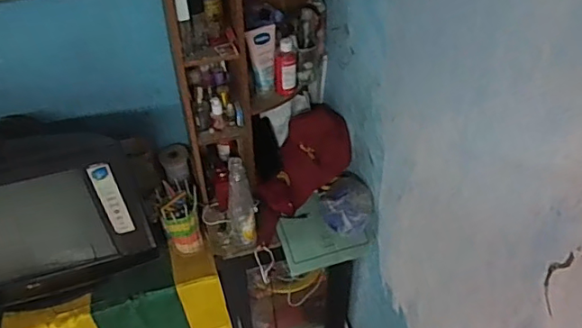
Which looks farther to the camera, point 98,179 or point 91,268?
point 91,268

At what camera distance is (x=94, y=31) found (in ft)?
4.35

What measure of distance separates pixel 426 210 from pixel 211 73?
0.66 metres

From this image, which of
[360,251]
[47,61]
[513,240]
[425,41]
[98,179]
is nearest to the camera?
[513,240]

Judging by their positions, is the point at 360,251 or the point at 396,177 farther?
the point at 360,251

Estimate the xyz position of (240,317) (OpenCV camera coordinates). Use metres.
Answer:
(-0.146, 0.442, 1.558)

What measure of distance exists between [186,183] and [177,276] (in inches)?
9.48

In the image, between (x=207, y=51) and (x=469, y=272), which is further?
(x=207, y=51)

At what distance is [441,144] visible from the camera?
95.0 cm

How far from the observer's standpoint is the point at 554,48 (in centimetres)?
64.4

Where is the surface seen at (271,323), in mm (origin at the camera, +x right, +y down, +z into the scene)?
(-63, 518, 1755)

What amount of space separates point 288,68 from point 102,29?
1.550 feet

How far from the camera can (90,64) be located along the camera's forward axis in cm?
135.7

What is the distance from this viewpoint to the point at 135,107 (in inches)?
57.20

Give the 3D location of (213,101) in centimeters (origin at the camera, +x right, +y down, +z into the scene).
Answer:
(-18.8, -15.1, 130.8)

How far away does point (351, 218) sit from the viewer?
133.4cm

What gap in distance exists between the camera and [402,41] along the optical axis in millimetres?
1016

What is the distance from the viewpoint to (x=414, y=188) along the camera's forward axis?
1.11 metres

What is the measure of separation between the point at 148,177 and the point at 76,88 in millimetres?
304

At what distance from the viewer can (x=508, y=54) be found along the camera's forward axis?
729 mm

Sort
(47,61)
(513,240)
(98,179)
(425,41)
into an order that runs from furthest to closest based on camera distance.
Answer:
(47,61), (98,179), (425,41), (513,240)

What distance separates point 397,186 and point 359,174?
21.3 cm

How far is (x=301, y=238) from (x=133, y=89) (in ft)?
1.94
